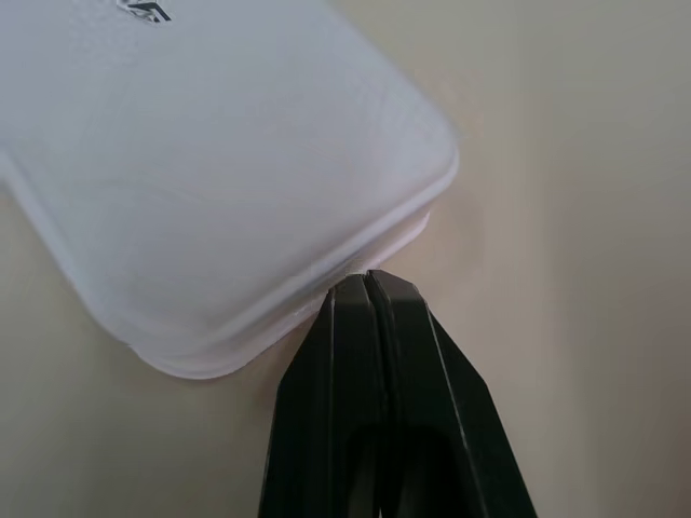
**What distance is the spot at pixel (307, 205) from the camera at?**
I'd say 92 mm.

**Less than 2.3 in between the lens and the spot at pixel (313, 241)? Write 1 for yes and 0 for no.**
0

